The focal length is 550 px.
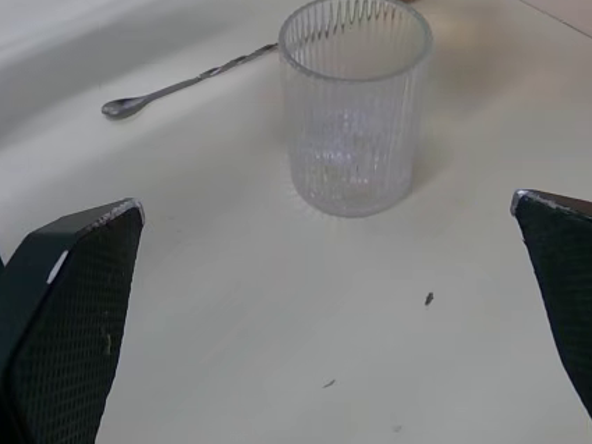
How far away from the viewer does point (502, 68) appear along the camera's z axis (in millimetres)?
354

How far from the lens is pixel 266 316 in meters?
0.256

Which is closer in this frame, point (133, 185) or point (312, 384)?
point (312, 384)

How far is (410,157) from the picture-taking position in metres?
0.273

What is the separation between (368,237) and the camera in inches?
11.12

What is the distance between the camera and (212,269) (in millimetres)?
272

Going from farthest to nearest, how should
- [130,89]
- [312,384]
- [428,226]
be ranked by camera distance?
1. [130,89]
2. [428,226]
3. [312,384]

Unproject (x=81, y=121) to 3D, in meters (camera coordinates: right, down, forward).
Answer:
(-0.136, -0.063, 0.336)

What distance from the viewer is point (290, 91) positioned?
0.808ft

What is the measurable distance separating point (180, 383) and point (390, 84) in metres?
0.154

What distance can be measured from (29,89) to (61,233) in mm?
327

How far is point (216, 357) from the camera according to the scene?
0.804 feet

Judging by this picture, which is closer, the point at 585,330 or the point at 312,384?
the point at 585,330

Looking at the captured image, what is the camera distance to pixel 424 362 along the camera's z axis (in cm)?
24.2

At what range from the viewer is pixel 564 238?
0.089 metres

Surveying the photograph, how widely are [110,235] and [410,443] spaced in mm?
177

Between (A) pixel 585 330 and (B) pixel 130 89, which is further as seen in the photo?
(B) pixel 130 89

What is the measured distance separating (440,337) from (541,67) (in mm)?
208

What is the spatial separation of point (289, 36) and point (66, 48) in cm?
21.7

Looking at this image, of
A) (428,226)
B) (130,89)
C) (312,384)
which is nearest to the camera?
(312,384)

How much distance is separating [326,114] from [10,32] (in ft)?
0.971

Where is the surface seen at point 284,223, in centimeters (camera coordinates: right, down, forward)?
(-0.6, 0.0, 28.8)

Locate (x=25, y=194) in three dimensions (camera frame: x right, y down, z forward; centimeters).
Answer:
(-15.3, -1.6, 30.2)
